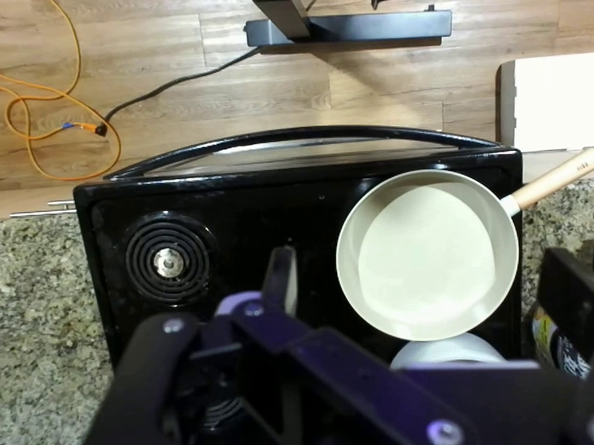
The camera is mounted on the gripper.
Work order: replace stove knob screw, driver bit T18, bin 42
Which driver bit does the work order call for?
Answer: T18
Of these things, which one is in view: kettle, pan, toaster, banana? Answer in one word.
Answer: Pan
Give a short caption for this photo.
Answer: Robot gripper above a kitchen stove
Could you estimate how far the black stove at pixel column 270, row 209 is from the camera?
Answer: ~0.77m
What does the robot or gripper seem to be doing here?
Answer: Working over a stovetop
